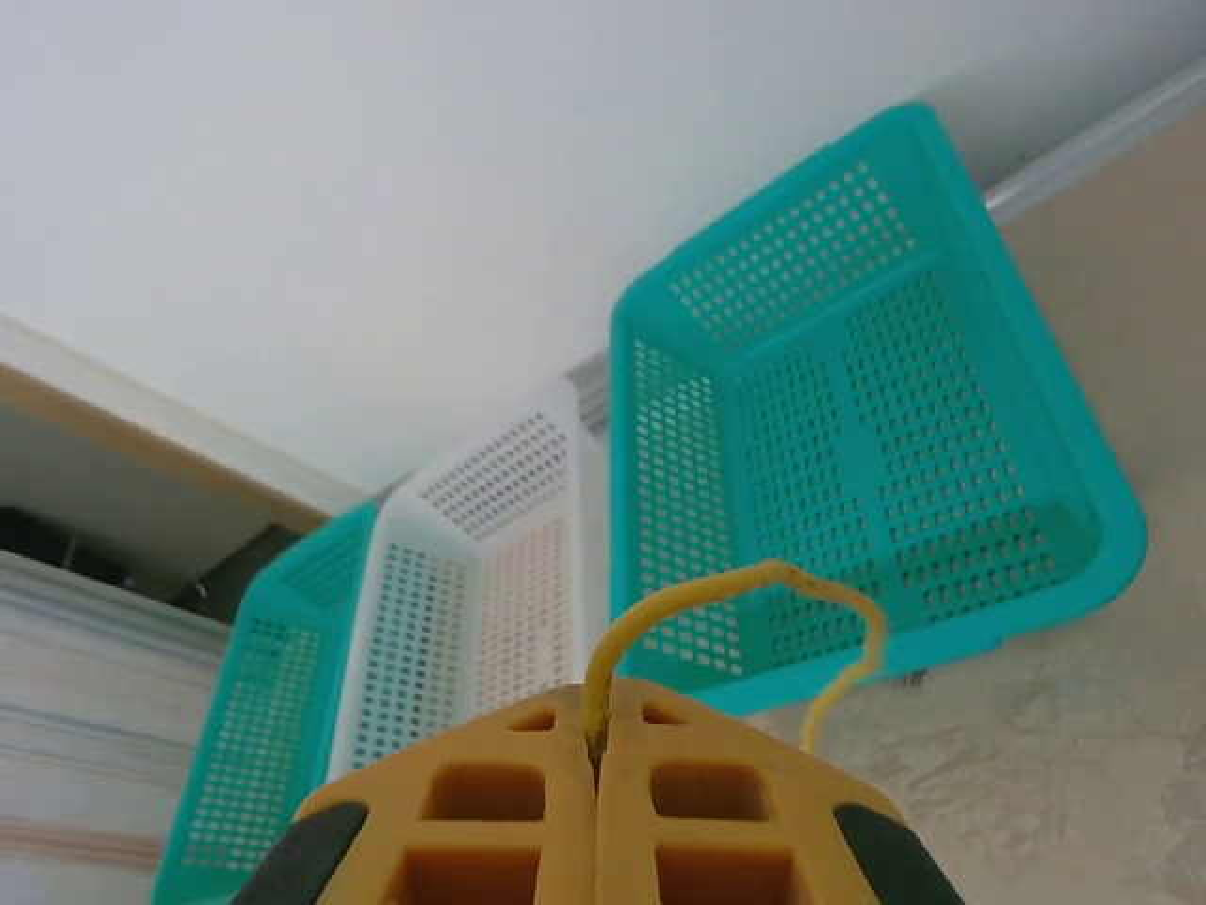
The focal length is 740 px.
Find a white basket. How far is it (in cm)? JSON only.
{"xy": [475, 621], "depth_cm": 69.1}
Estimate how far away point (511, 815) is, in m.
0.07
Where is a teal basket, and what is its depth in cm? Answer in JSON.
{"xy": [848, 400], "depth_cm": 51.8}
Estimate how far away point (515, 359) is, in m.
0.71
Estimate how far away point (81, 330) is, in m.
0.68
